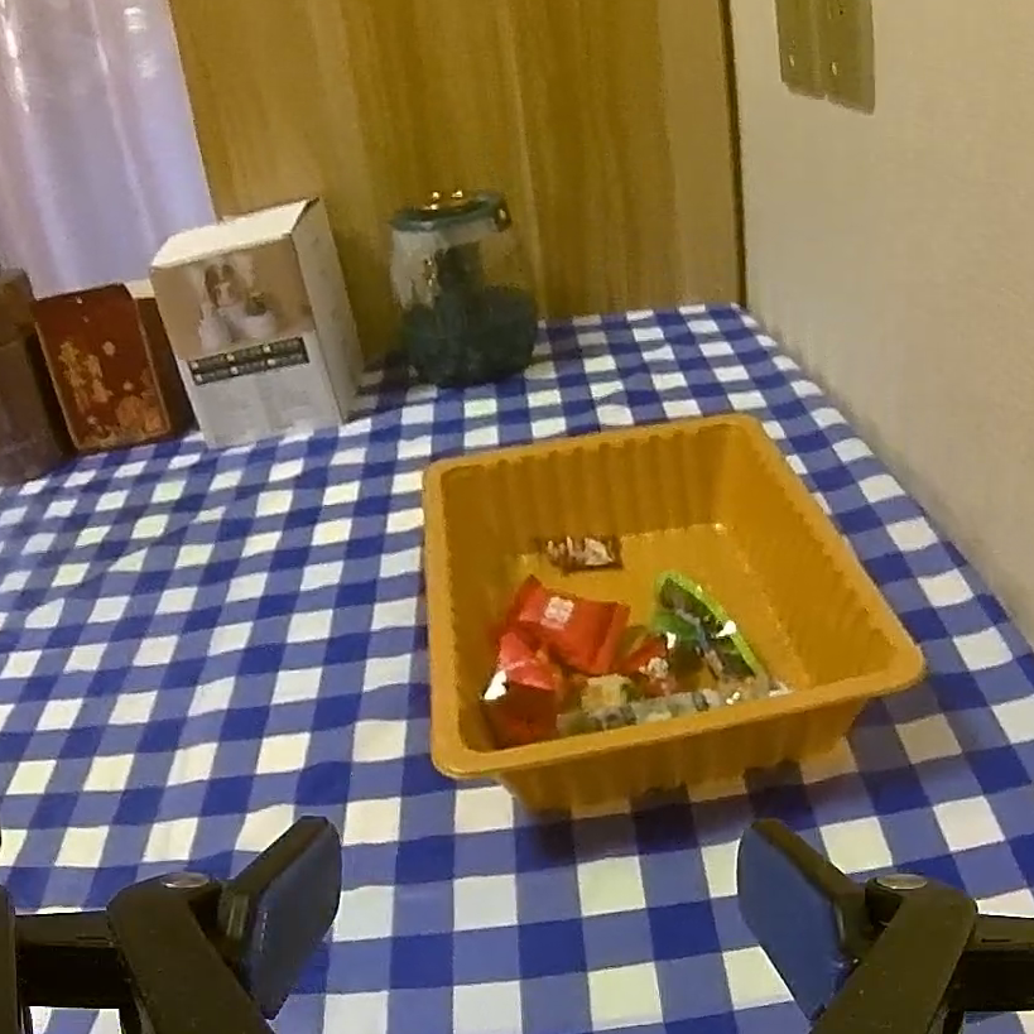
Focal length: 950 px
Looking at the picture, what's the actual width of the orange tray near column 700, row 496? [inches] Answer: 8.5 in
